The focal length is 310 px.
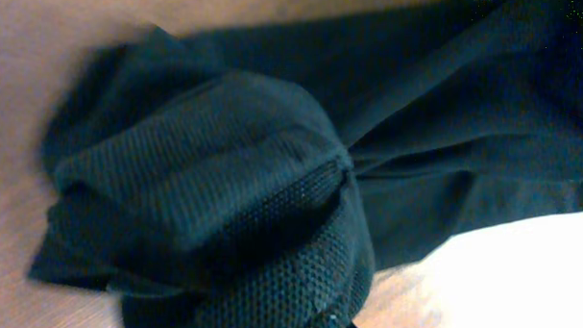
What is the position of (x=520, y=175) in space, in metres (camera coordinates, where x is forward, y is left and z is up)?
(0.165, -0.121, -0.006)

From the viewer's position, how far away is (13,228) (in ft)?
0.531

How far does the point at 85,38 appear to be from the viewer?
0.148 metres

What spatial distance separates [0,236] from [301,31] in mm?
191

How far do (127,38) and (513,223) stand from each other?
0.260m

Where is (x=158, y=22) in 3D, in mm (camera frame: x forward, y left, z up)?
(151, 65, 70)

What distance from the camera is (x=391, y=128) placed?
0.535 feet

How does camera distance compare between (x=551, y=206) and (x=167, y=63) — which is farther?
(x=551, y=206)

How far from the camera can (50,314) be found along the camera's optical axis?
0.175m

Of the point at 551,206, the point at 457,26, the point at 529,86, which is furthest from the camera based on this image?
the point at 551,206

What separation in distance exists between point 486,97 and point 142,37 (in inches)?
6.68

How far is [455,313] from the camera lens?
0.729ft

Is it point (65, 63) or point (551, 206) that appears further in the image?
point (551, 206)

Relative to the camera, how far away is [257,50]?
160mm

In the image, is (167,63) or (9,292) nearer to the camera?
(167,63)

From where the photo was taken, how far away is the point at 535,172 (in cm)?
16.2

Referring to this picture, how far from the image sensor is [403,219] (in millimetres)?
186

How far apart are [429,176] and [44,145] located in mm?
204

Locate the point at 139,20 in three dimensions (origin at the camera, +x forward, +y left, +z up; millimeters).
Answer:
(150, 74, 70)

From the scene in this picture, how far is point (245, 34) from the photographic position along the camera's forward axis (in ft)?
0.521

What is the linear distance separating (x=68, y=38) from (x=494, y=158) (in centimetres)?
22.1

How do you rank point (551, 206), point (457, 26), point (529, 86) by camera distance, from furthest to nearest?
point (551, 206) > point (457, 26) > point (529, 86)

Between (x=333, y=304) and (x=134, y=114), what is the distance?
12.7 centimetres
